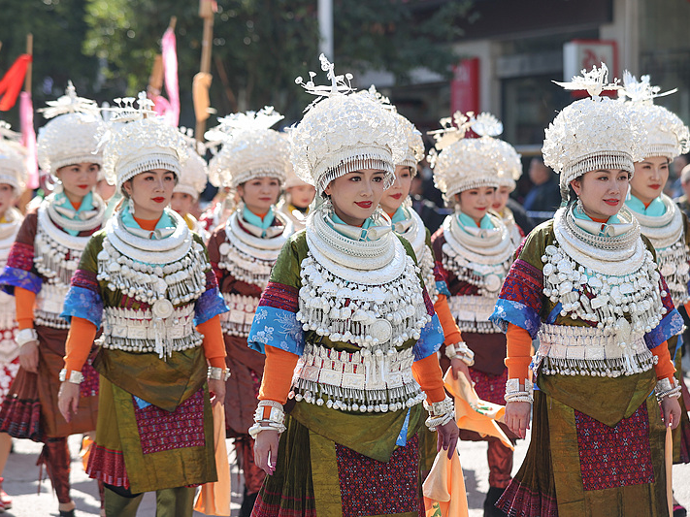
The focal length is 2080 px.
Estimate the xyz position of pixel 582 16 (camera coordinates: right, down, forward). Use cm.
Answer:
(365, -371, 3199)

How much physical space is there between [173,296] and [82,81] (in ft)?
110

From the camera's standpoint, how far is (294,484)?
736 cm

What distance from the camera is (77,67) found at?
40.2 meters

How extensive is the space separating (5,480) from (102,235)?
4.27 metres

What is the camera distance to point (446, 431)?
768cm

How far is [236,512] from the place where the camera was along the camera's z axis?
11.7 m

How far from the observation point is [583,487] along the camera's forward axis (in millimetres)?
8035

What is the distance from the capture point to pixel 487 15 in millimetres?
35178

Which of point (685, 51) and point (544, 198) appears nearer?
point (544, 198)

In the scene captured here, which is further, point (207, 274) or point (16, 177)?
point (16, 177)

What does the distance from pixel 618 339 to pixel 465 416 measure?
75.1 inches

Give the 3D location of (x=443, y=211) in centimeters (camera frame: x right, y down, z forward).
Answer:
(101, -48, 2129)

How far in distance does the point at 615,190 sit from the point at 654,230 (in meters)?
2.53

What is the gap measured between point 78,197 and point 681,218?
130 inches

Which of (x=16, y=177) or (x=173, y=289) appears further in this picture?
(x=16, y=177)

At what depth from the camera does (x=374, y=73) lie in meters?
39.0

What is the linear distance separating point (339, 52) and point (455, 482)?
2391 centimetres

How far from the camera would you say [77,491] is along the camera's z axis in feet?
41.4

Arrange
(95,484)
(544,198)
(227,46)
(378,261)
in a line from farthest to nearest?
(227,46), (544,198), (95,484), (378,261)

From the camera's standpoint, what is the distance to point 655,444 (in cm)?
821

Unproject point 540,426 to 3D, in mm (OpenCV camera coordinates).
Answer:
(785, 676, 8380)

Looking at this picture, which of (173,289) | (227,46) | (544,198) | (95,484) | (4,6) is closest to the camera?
(173,289)
